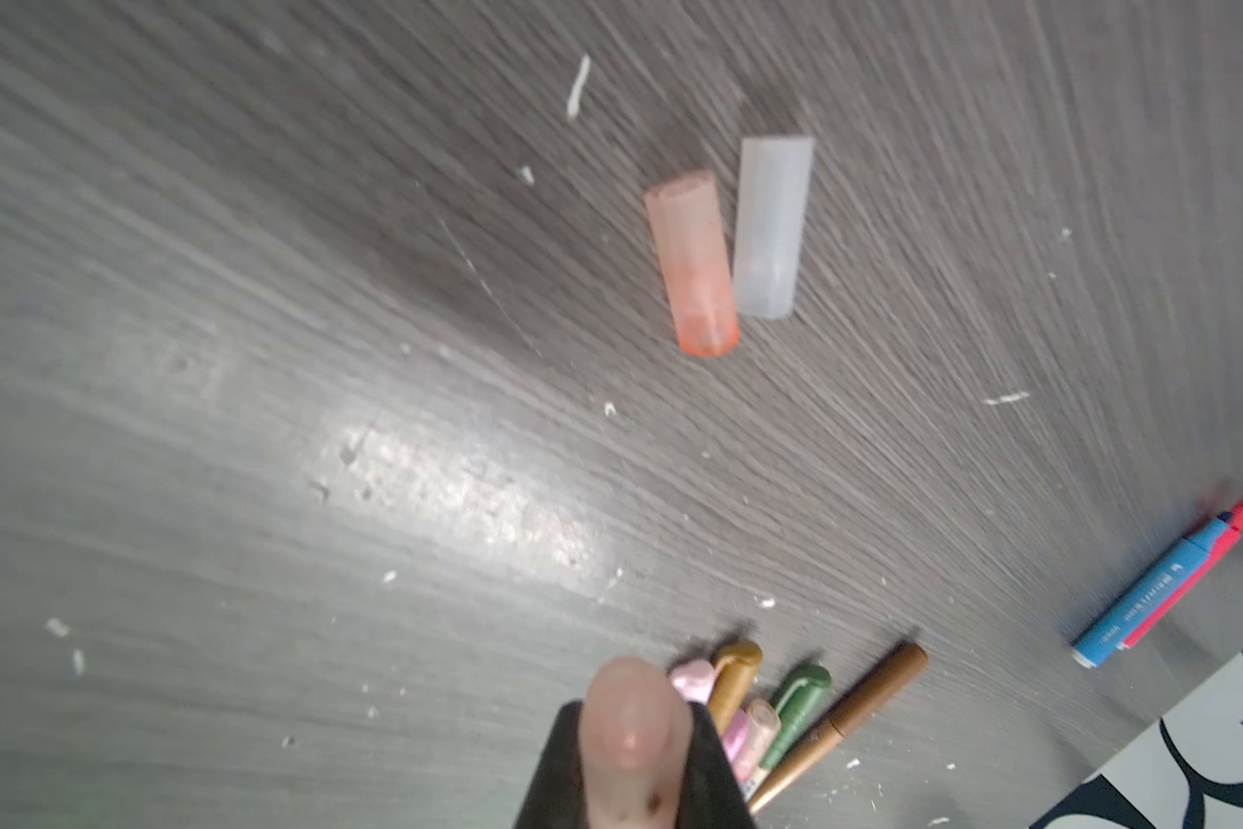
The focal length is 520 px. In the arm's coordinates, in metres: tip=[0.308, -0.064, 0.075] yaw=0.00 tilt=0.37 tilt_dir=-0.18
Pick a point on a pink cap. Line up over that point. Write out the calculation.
Pink cap: at (625, 768)
Going straight down, the gripper lands at: (623, 736)
Error right in the image ≈ -0.005 m
Error up in the image ≈ 0.016 m, after correcting for the viewing angle (in raw pixels, the point is below the landing spot)
Image right, in the arm's axes = (cos(yaw), sin(yaw)) = (cos(0.00), sin(0.00)) = (1.000, 0.000)
Image up, in the arm's axes = (-sin(yaw), cos(yaw)) = (0.000, 1.000)
Move = error right · image right + error up · image up = -0.005 · (1.000, 0.000) + 0.016 · (0.000, 1.000) = (-0.005, 0.016) m
Goal = tip + move = (0.308, -0.064) + (-0.005, 0.016) = (0.303, -0.048) m
Distance to move = √((-0.005)² + 0.016²) = 0.017 m
Lined up already (within 0.02 m)? 0.017 < 0.02, so yes
